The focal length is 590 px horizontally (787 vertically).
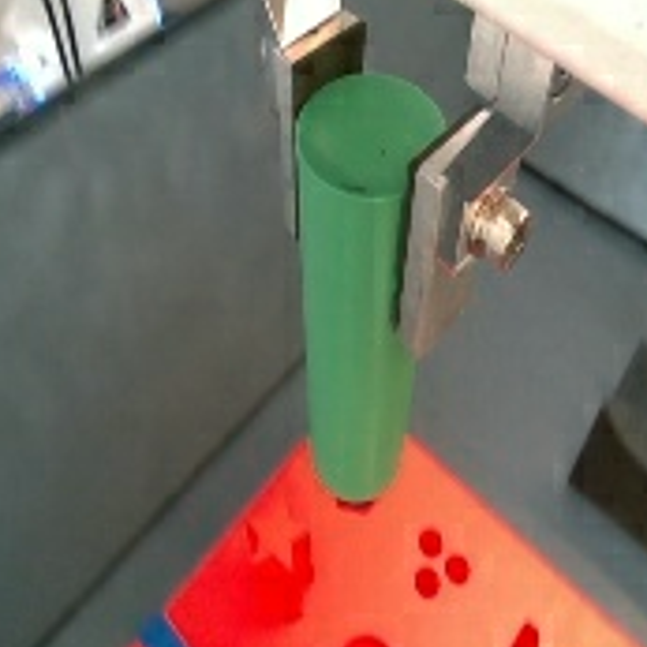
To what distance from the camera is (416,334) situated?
0.133 metres

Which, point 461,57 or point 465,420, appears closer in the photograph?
point 465,420

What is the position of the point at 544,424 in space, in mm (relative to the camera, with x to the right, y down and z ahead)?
(177, 61, 462)

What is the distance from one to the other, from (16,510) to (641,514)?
41.9 cm

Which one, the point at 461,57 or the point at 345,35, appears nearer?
the point at 345,35

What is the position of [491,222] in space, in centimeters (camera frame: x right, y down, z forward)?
(3.2, -1.4, 11.3)

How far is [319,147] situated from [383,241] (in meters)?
0.021

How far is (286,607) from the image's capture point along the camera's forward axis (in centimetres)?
32.7

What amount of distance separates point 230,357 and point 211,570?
0.141 meters

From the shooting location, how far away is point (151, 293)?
16.78 inches

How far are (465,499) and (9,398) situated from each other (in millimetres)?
297

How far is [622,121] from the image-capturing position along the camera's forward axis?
571 millimetres

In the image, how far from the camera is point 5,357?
0.374m

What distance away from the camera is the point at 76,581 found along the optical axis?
0.391 m

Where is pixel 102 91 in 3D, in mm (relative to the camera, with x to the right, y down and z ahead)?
(-153, -120, 416)

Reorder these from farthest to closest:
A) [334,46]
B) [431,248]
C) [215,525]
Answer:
1. [215,525]
2. [334,46]
3. [431,248]

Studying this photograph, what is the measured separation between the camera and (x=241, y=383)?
0.463 m

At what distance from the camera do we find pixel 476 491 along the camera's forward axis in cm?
43.2

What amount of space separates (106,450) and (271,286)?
0.158 meters

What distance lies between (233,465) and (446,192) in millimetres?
364

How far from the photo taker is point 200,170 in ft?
1.477

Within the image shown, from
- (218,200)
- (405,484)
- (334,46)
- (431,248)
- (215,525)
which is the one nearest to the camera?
(431,248)
